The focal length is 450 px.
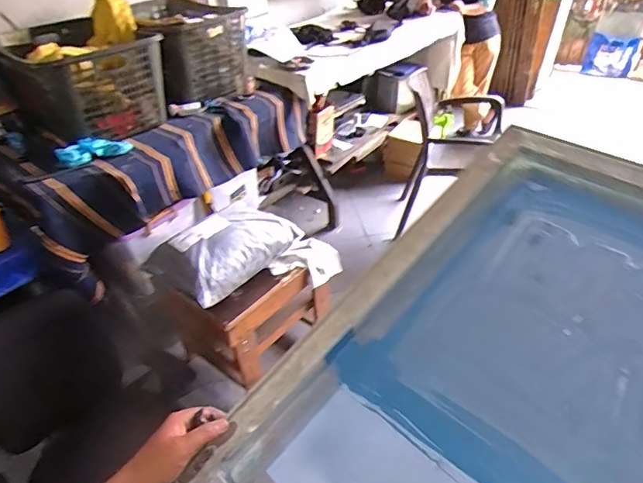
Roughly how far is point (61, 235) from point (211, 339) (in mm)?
659

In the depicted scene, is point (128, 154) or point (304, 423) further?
point (128, 154)

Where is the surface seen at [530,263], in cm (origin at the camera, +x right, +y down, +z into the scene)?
(26.5, 2.8, 58.1)

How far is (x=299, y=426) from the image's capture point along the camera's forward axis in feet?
1.717

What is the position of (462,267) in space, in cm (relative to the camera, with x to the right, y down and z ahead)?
(18.2, 3.4, 59.0)

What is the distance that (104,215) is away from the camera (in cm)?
145.7

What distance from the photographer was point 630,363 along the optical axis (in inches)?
19.10

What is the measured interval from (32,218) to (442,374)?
1.383 metres

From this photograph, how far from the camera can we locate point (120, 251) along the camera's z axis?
1642 mm

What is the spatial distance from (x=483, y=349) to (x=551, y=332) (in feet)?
0.255

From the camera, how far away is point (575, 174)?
632 mm

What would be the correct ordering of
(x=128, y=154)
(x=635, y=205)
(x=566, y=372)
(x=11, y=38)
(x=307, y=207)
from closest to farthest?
(x=566, y=372), (x=635, y=205), (x=128, y=154), (x=11, y=38), (x=307, y=207)

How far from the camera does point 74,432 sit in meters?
1.595

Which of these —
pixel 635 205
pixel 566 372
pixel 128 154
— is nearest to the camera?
pixel 566 372

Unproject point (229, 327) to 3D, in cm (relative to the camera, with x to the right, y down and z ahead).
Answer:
(-28.5, 26.7, 140.3)

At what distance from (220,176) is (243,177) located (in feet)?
0.851

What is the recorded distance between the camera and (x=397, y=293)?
1.930 ft

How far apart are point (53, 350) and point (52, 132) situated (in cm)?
74.8

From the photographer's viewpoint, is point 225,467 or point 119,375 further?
point 119,375

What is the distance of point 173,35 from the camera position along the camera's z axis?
1.444 meters

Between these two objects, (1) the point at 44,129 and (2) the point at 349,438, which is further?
(1) the point at 44,129

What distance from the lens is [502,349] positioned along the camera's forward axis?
527 millimetres

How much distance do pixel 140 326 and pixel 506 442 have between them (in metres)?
1.563
